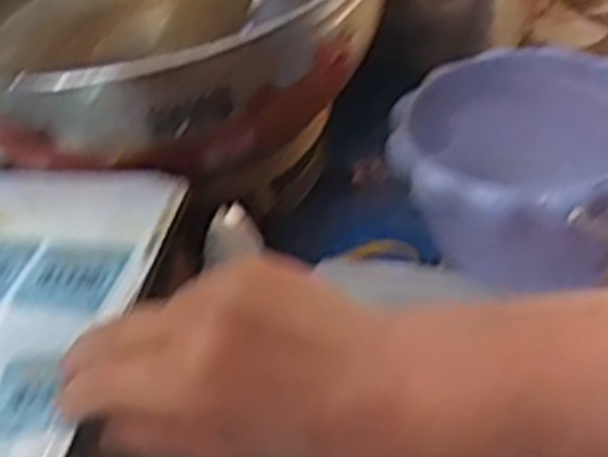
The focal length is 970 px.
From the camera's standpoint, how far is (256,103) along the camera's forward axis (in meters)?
0.529

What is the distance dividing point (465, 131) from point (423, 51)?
0.170 metres

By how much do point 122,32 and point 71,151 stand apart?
13.4cm

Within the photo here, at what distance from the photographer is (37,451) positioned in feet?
1.309

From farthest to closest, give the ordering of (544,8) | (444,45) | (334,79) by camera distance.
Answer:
(544,8)
(444,45)
(334,79)

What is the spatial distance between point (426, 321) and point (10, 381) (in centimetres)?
18.4

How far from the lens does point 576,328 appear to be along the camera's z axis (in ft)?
1.206

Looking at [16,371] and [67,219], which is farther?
[67,219]

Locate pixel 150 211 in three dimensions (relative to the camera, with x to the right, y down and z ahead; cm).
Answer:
(-7.8, -0.9, 49.6)

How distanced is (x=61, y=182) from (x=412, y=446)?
0.818 ft

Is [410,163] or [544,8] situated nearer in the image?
[410,163]

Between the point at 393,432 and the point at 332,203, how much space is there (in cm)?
38.2

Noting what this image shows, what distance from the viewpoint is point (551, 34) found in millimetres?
859

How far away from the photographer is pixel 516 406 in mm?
370

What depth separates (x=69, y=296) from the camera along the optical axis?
459 millimetres

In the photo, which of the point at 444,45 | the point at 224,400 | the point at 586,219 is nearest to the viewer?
the point at 224,400

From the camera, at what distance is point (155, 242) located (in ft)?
1.570

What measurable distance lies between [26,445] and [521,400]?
19.8 cm

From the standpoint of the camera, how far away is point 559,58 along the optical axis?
0.596 m

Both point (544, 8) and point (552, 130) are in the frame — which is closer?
point (552, 130)

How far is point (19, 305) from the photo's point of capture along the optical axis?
0.459 m

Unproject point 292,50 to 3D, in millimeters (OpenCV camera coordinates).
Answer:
(-6, -95, 519)

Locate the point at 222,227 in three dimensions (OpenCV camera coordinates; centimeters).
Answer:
(-4.8, -0.1, 57.8)
